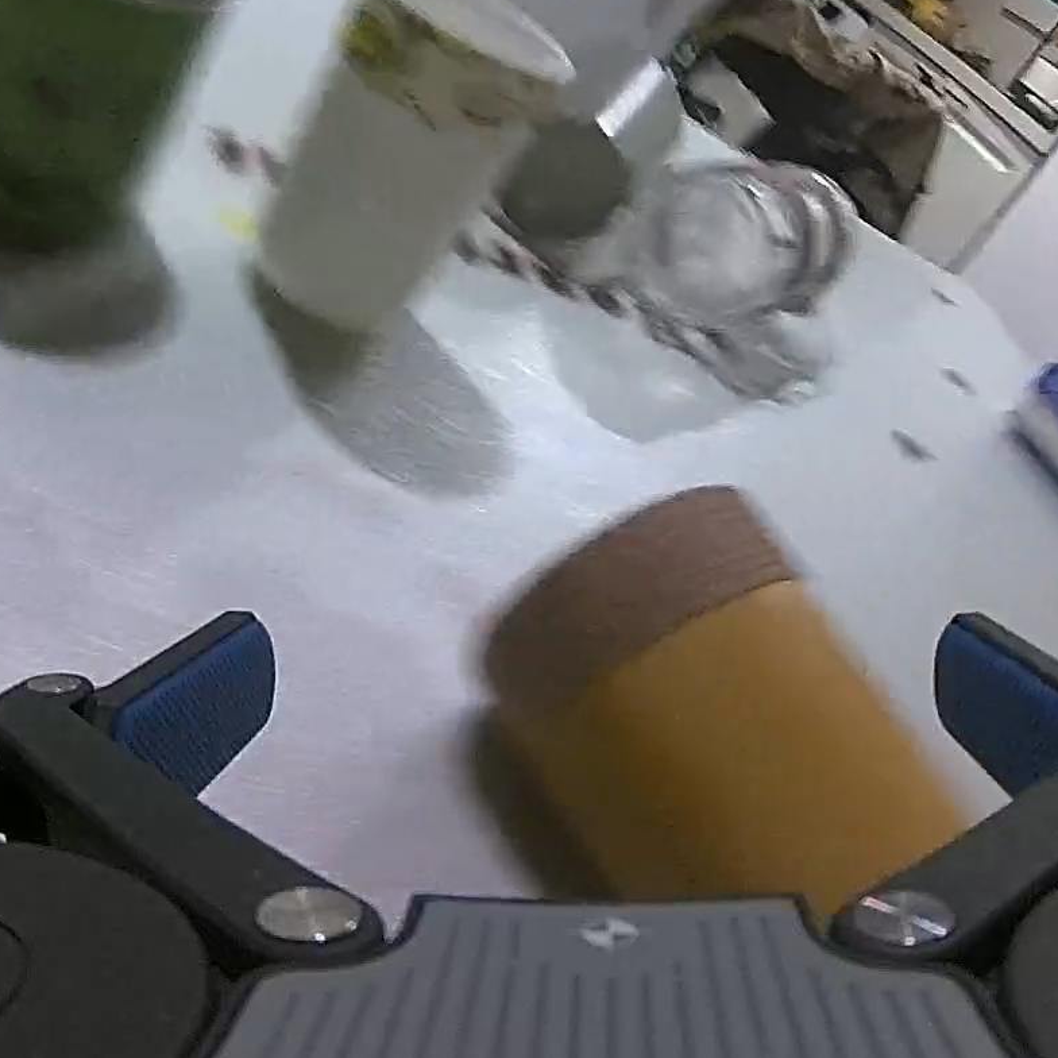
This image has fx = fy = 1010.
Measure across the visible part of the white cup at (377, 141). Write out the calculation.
Real span ≈ 5.6 cm
Edge pixels: (311, 113), (492, 190)
Apparent span = √((492 - 311)² + (190 - 113)²) = 197 px
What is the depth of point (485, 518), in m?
0.277
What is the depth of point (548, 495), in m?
0.303
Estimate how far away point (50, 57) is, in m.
0.211
